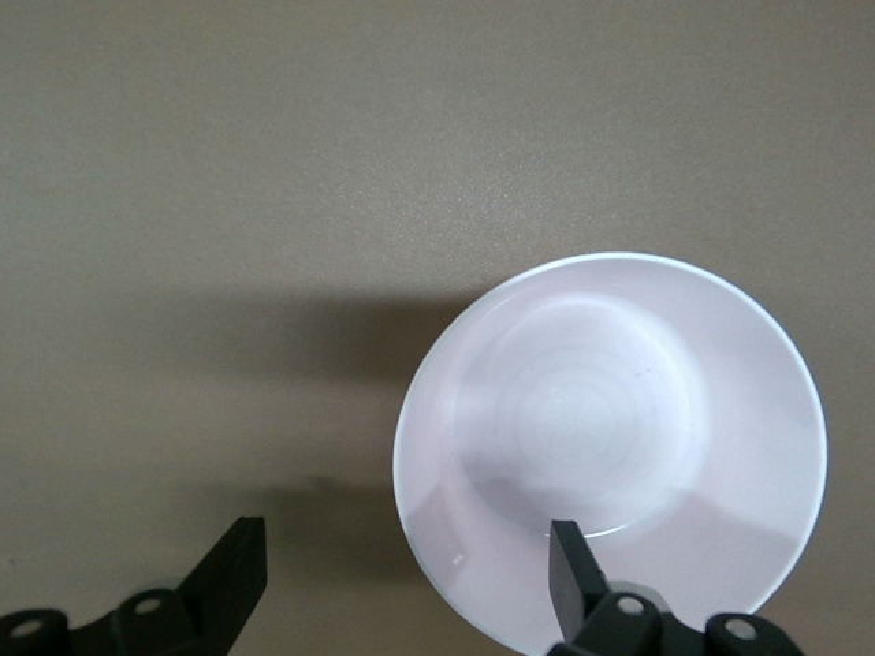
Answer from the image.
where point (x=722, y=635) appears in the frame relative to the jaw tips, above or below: below
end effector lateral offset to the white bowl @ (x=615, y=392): right: 71mm
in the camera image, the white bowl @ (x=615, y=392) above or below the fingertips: above
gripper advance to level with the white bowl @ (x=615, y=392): 25mm
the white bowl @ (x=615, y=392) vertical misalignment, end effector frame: up: 40mm
